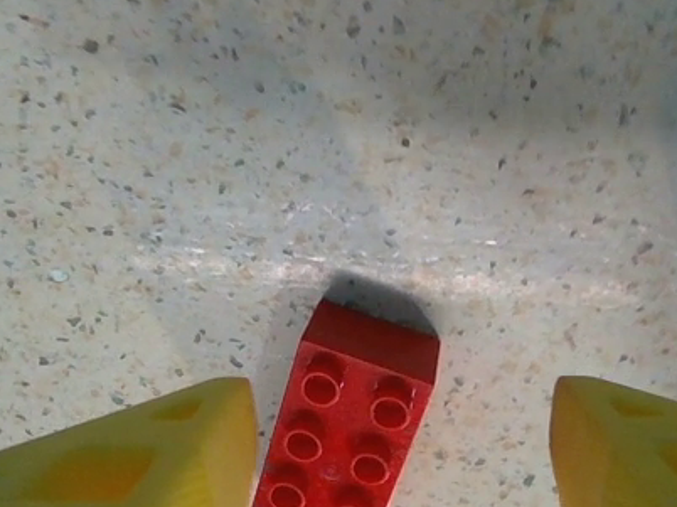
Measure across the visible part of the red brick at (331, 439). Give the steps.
Actual span ≈ 3.1 cm
Endpoints: (276, 422), (404, 462)
Span in the image = sqrt((404 - 276)^2 + (462 - 422)^2) = 134 px
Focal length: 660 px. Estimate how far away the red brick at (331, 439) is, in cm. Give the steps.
Depth = focal length * actual span / span in the image = 660 * 3.1 / 134 = 15.3 cm
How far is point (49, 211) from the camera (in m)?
0.168
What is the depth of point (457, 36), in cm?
14.1
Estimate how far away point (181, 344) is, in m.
0.174
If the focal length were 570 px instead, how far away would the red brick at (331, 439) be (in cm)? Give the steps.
Depth = focal length * actual span / span in the image = 570 * 3.1 / 134 = 13.2 cm
